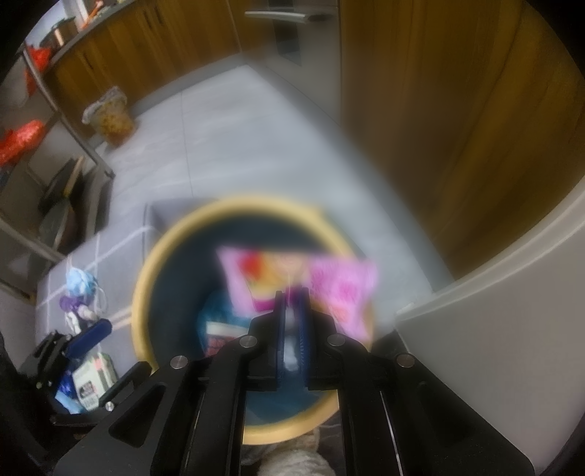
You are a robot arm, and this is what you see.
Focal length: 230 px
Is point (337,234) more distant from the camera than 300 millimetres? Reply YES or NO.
NO
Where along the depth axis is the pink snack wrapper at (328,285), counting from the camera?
137 millimetres from the camera.
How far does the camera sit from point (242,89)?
Roughly 885 millimetres from the viewpoint.
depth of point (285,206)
233 millimetres.
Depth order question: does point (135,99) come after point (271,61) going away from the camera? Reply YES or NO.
YES
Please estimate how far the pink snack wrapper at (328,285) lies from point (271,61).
Somewhere around 915 millimetres.
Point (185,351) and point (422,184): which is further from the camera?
point (422,184)
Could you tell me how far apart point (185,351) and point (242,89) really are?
Roughly 1087 millimetres.
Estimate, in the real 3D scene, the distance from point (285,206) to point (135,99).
The distance is about 1423 millimetres.
